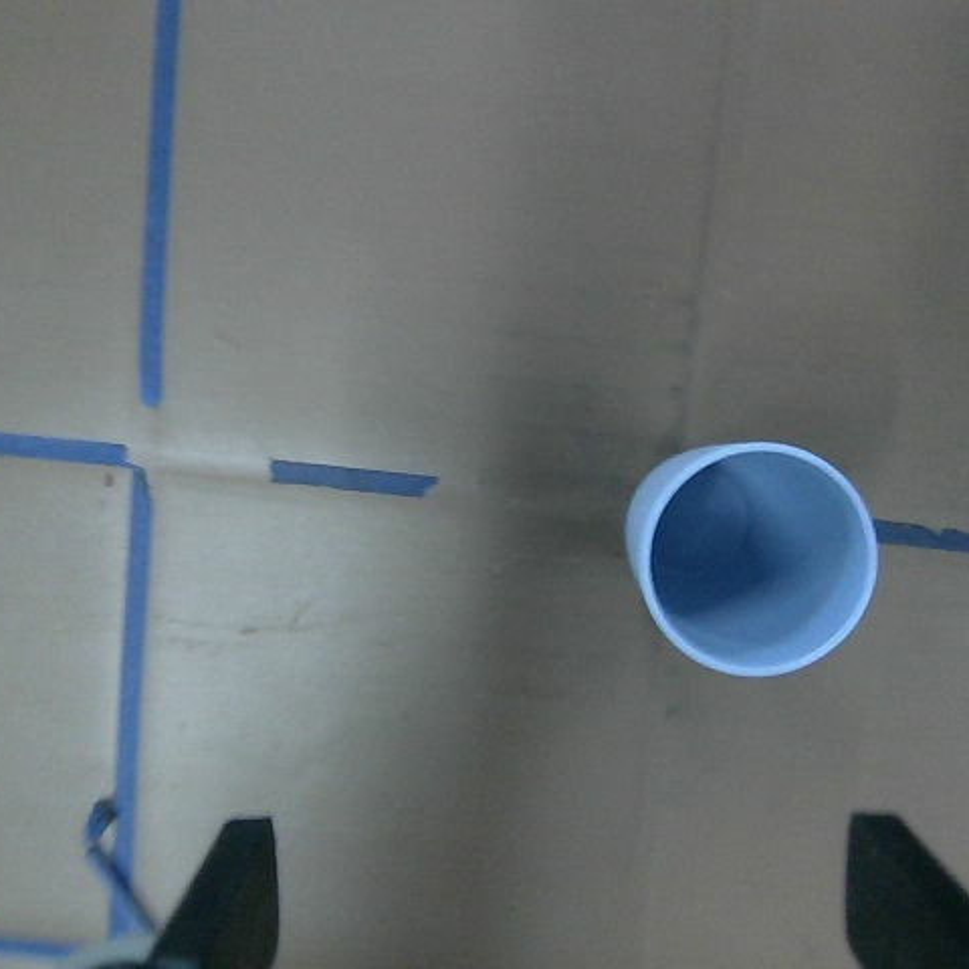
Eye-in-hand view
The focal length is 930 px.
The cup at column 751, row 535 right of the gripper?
yes
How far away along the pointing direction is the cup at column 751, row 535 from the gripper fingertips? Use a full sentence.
The approach-axis offset between the TCP and the cup at column 751, row 535 is 248 millimeters.
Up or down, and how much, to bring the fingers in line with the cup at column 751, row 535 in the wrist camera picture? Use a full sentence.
Aligning the fingers with the cup at column 751, row 535, as seen in the wrist camera, takes a vertical move of 10 millimeters up.
